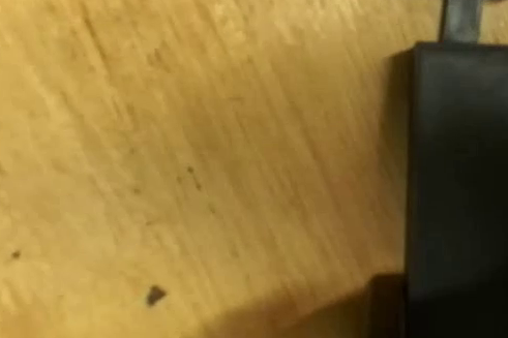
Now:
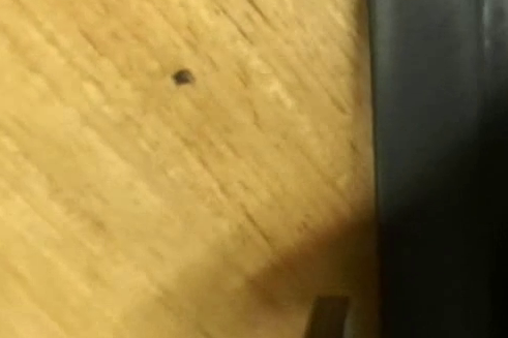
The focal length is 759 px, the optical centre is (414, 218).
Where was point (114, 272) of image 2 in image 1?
out of view
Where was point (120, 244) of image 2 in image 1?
out of view
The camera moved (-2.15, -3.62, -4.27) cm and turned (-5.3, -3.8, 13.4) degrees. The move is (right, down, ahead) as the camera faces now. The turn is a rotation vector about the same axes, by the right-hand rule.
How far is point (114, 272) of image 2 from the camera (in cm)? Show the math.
In image 1: out of view, so can't triangulate
Estimated depth: about 18.8 cm
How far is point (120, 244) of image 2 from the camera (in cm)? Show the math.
In image 1: out of view, so can't triangulate
Estimated depth: about 18.7 cm
